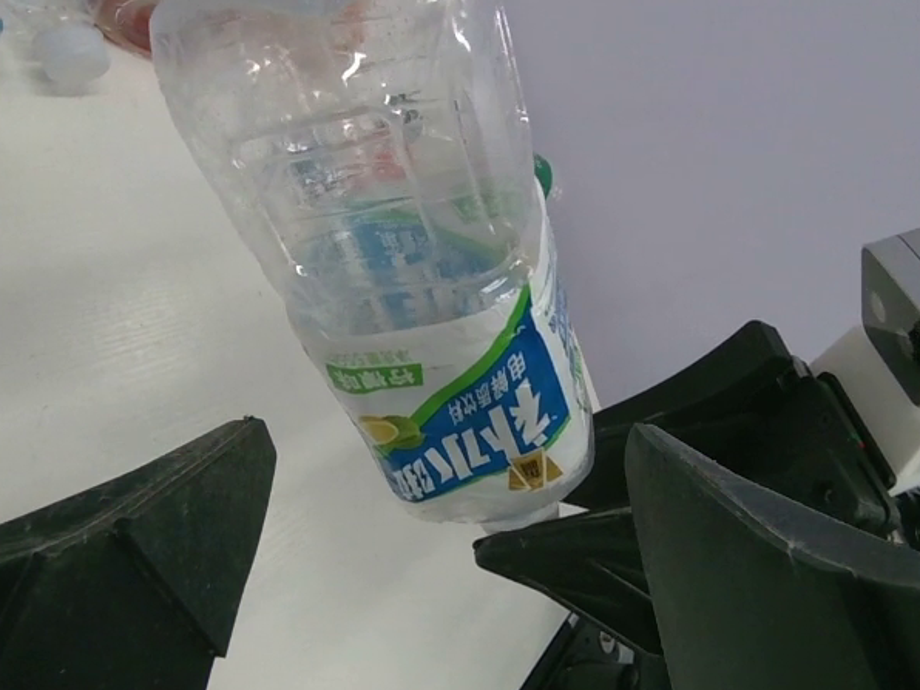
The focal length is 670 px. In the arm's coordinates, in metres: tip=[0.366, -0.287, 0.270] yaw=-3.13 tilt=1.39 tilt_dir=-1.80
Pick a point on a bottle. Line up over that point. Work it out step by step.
Bottle: at (422, 277)
Going straight down, the gripper lands at: (16, 527)
Offset right in the picture ≈ -0.020 m (as if seen from straight overhead; perspective puts the point's pixel right of the landing spot)
Offset up in the picture ≈ 0.027 m
Picture right, in the arm's axes = (cos(yaw), sin(yaw)) = (cos(-3.13), sin(-3.13)) = (-1.000, -0.012)
Picture up, in the arm's axes = (-sin(yaw), cos(yaw)) = (0.012, -1.000)
Move = offset right * picture right + offset up * picture up = -0.020 * (-1.000, -0.012) + 0.027 * (0.012, -1.000) = (0.020, -0.027) m
New position = tip + move = (0.366, -0.287) + (0.020, -0.027) = (0.386, -0.314) m
Distance to move = sqrt(0.020^2 + (-0.027)^2) = 0.034 m
Already lined up (within 0.02 m)? 0.034 >= 0.02, so no
